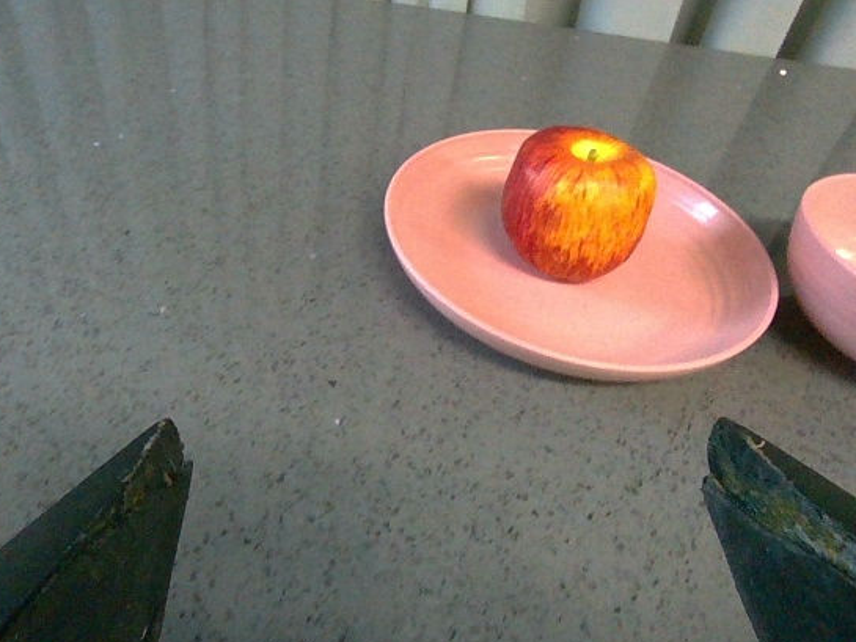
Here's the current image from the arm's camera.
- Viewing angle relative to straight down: 47°
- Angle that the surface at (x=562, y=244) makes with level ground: 87°
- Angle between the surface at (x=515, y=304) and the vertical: 89°
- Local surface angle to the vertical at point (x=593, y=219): 15°
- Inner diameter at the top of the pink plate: 18 cm
